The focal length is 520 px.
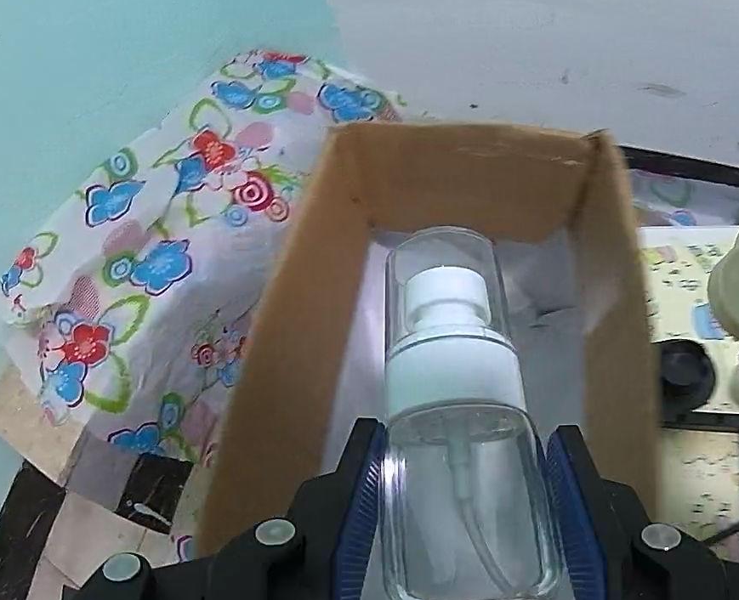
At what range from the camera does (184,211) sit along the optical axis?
22.95 inches

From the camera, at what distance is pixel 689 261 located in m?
0.360

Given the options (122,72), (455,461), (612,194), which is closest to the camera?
(455,461)

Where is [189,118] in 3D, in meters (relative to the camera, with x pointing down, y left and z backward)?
(-0.242, 0.253, -0.656)

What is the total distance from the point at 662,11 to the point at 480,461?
64.3 centimetres

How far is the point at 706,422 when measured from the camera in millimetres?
283

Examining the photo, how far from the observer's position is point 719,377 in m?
0.300

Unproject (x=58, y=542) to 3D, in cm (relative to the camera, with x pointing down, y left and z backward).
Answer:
(31.8, 43.1, -55.7)

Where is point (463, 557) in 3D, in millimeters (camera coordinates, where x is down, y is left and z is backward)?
(52, -17, -95)

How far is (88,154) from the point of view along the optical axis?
0.636 metres

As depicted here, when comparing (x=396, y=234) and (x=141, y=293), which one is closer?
(x=396, y=234)

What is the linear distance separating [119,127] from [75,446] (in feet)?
1.488

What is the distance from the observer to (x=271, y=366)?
21.2 cm

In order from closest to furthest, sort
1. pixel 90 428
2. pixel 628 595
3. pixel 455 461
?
pixel 628 595 < pixel 455 461 < pixel 90 428

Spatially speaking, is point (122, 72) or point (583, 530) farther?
point (122, 72)

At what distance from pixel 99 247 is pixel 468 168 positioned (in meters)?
0.462

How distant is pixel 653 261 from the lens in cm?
36.7

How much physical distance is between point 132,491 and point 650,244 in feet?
1.902

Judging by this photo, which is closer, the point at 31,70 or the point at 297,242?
the point at 297,242

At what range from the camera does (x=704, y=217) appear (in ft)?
2.095

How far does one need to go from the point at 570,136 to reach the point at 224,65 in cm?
70.8

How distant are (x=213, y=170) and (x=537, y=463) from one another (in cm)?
59.3

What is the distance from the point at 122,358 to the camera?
49.2 centimetres
